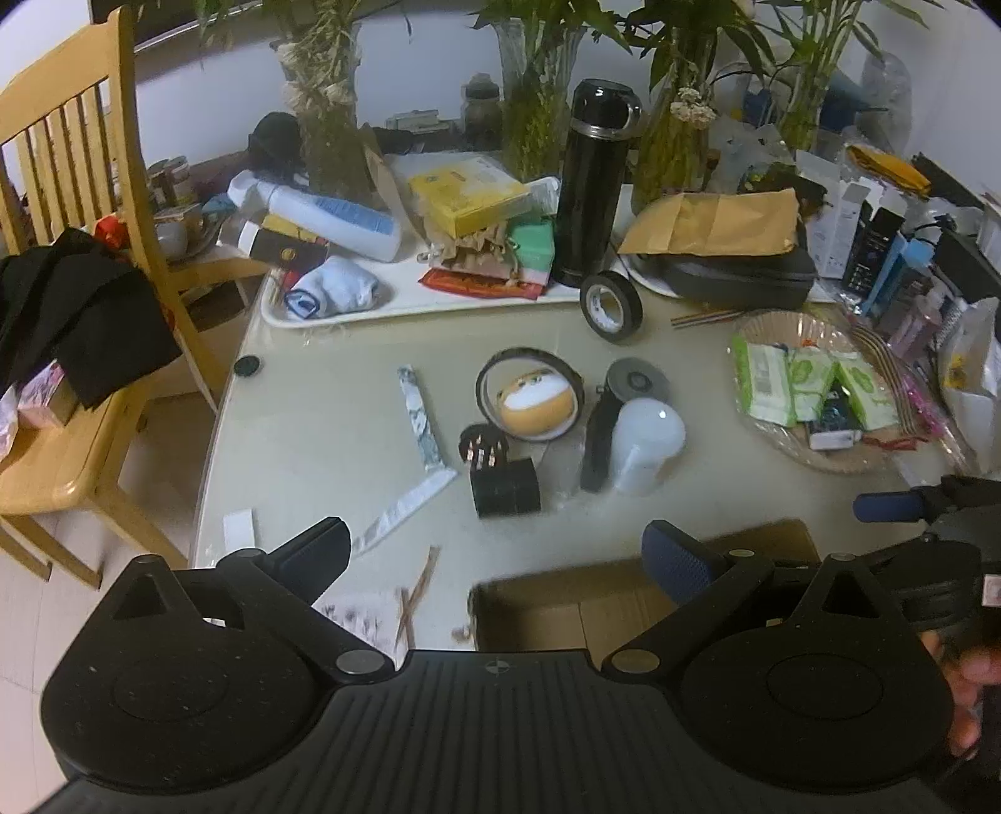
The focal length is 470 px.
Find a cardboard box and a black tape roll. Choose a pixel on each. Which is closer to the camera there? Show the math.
Cardboard box: pixel (592, 608), depth ≈ 30.5 cm
Black tape roll: pixel (620, 323), depth ≈ 45.3 cm
Compare the depths: 30.5 < 45.3
Closer to the camera: cardboard box
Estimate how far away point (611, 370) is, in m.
0.40
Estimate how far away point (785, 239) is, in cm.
36.3
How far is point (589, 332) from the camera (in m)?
0.49
